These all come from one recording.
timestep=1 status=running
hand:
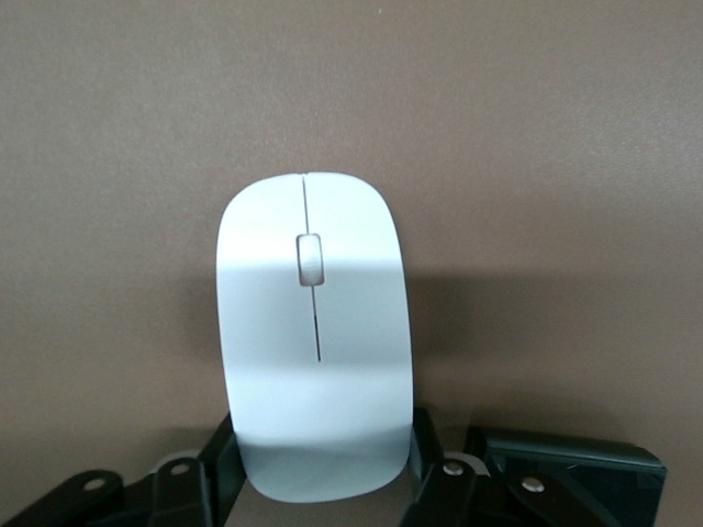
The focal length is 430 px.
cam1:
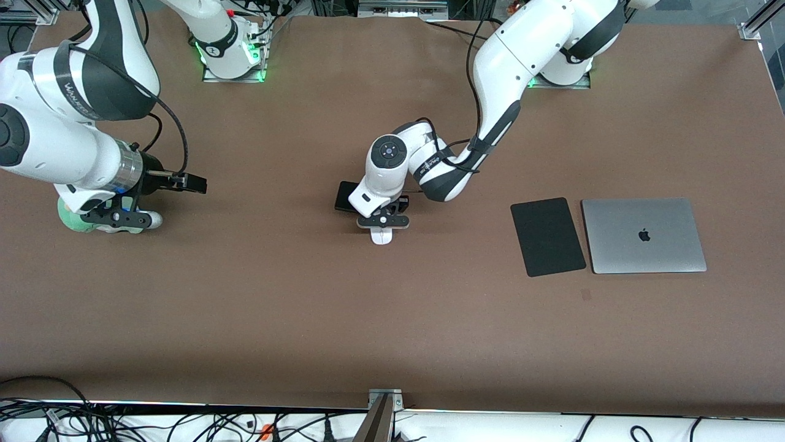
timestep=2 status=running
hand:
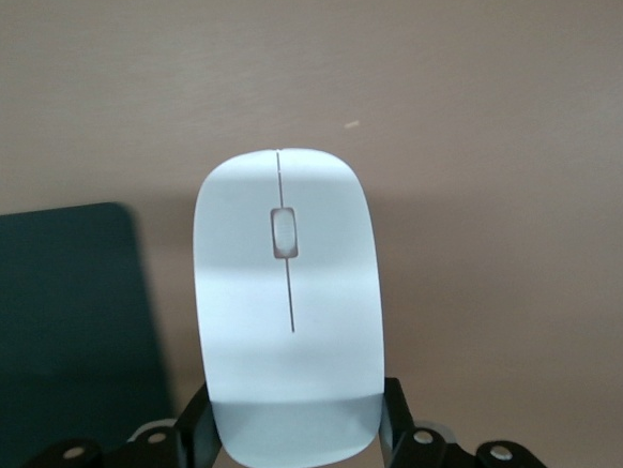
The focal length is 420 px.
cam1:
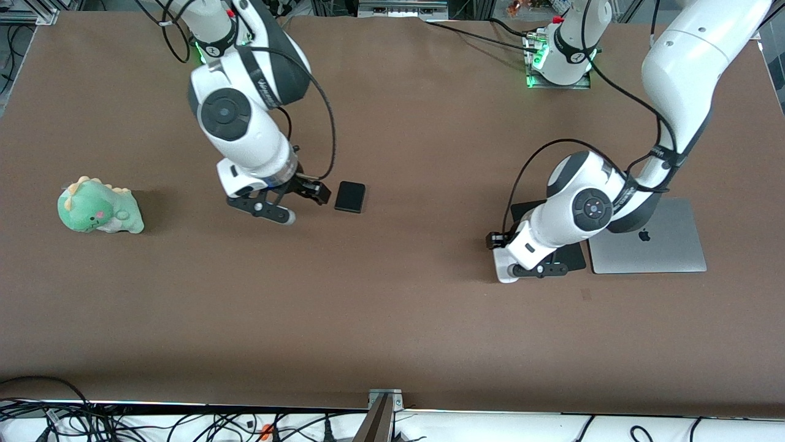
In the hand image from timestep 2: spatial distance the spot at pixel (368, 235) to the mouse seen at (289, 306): 3.4 centimetres
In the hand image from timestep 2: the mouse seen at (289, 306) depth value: 12.9 centimetres
